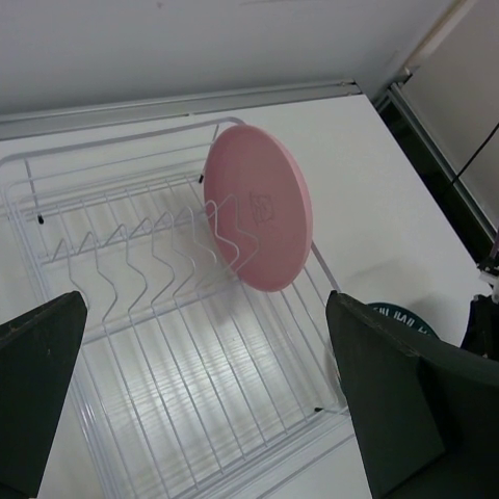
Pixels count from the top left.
1. Does the TCP fall short of the pink plate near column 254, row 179 after 690 mm along its heading? Reply YES or NO.
NO
2. Estimate how much forward motion is left before the fingertips draw even with the dish rack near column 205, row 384. Reply in plain English.
Roughly 111 mm.
3. The pink plate — left of the gripper or not? Reply YES or NO.
NO
